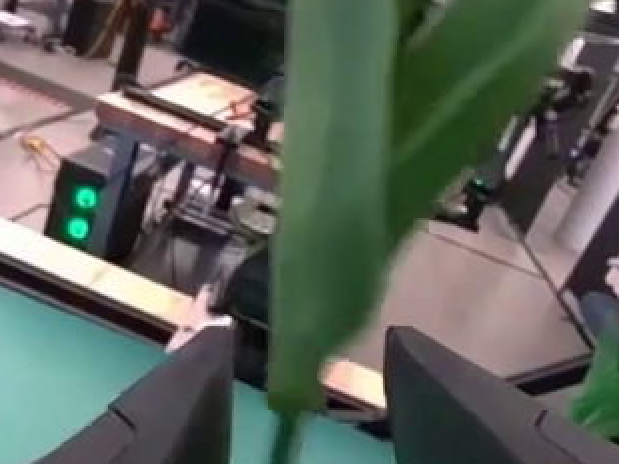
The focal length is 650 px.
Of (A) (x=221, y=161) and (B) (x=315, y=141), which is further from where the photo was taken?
(A) (x=221, y=161)

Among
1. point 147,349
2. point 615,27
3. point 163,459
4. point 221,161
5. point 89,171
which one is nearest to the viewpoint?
point 163,459

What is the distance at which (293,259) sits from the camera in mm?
80

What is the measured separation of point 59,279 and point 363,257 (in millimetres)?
716

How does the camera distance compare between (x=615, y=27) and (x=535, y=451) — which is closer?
(x=535, y=451)

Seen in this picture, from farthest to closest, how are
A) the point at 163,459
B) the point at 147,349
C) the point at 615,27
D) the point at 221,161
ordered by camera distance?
the point at 221,161, the point at 147,349, the point at 615,27, the point at 163,459

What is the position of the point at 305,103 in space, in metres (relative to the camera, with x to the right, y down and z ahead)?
(-0.001, -0.015, 0.074)

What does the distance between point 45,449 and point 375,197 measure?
50.9cm

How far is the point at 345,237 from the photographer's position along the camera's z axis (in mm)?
77

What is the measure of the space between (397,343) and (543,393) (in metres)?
0.583

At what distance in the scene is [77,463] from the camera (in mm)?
59

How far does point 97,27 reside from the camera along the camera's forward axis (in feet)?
17.392

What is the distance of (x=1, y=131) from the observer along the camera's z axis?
3533mm

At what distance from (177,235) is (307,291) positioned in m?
2.676

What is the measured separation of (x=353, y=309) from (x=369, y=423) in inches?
24.25

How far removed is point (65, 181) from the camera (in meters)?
2.174

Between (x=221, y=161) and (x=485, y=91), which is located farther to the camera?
(x=221, y=161)

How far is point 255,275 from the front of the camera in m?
0.631

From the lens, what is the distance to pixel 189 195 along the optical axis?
289.2 cm

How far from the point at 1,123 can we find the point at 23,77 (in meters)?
1.135

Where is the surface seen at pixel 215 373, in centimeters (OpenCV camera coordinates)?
(-1.2, 1.8, 8.4)

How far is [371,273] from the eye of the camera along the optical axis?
80 millimetres

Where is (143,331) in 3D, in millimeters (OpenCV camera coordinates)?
(-184, 109, 701)
